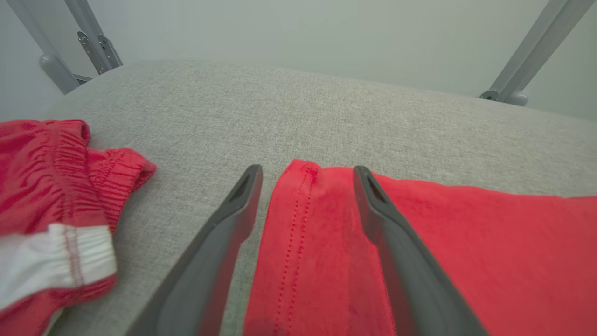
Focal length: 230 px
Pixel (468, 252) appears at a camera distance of 11.2 cm.
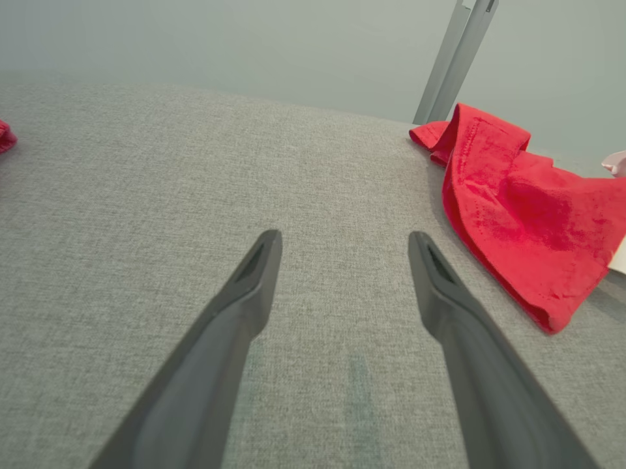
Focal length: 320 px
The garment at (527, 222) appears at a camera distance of 20.6 cm.
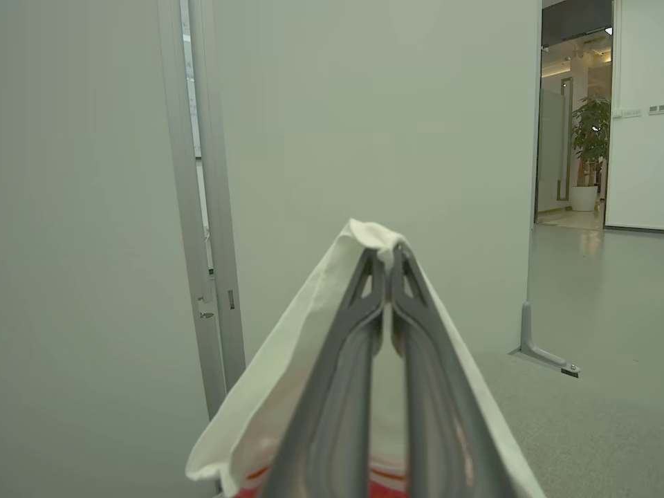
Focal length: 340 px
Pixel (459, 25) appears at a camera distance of 68.3 cm.
